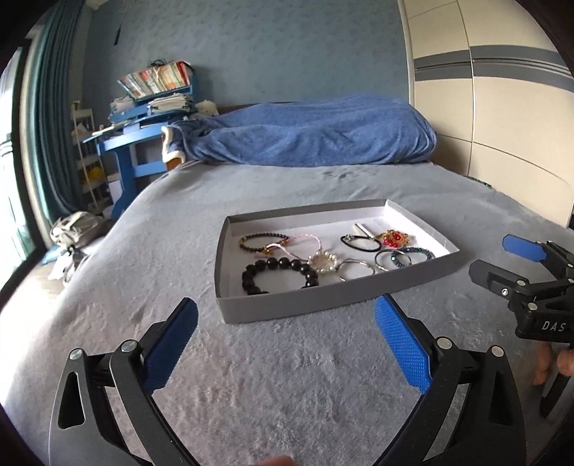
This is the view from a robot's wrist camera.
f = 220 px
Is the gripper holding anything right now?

No, the gripper at the bottom of the picture is open and isn't holding anything.

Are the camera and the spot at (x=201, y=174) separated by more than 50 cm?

yes

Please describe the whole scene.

This looks like a bedroom with a large bed under a grey cover, where an open box holds beaded bracelets, bangles and other small items. Behind it are a rumpled blue blanket, a blue desk or shelf with books on it, and cream cabinets on the right. Black gripper fingers with blue pads come in from the bottom, and a similar gripper with part of a hand is at the right edge.

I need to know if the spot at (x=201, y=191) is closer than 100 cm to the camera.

yes

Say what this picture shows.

A shallow grey box of bracelets and bangles sits on a grey-covered bed, with black and blue gripper fingers reaching in from the bottom.

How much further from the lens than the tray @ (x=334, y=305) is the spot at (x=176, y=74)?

around 94.4 cm

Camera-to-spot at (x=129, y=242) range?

around 32.4 cm

